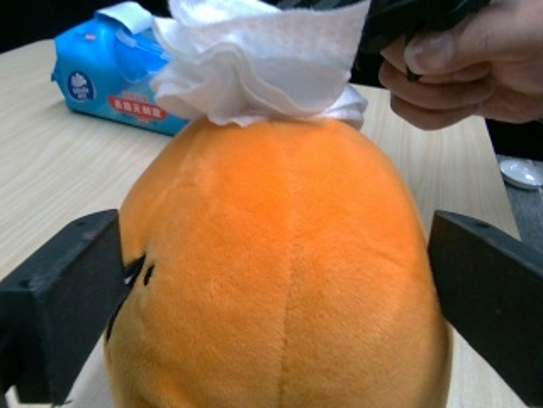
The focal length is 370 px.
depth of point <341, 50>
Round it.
Close to 10 cm.
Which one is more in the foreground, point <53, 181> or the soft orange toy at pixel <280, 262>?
The soft orange toy at pixel <280, 262>, by the look of it.
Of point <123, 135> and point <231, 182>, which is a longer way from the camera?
The farther one is point <123, 135>.
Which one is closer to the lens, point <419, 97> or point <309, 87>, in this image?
I'd say point <309, 87>.
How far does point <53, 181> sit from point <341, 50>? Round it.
approx 25 cm
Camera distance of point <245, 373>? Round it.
That's 7 cm.
